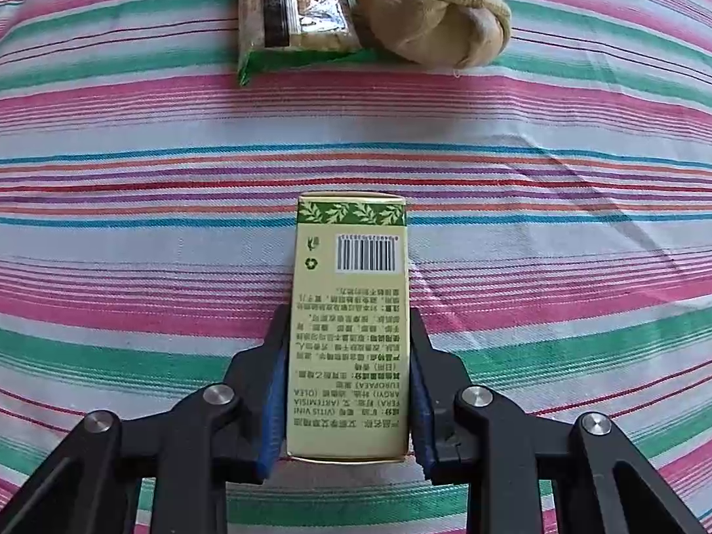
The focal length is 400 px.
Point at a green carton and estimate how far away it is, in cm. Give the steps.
Position in the image: (350, 299)
Opposite edges: (291, 325), (409, 327)
Size in the image = sqrt((409 - 291)**2 + (327 - 325)**2) = 118 px
True size ~ 3.0 cm
Distance from the camera = focal length * true size / size in the image = 400 * 3.0 / 118 = 10.2 cm
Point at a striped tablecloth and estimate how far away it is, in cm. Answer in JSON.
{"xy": [609, 149], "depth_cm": 15.9}
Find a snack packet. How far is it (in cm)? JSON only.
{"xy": [294, 4], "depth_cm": 15.9}
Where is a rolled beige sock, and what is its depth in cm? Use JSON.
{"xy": [425, 1], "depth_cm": 13.5}
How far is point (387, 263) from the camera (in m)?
0.108
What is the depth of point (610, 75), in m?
0.177
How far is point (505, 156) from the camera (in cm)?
15.4
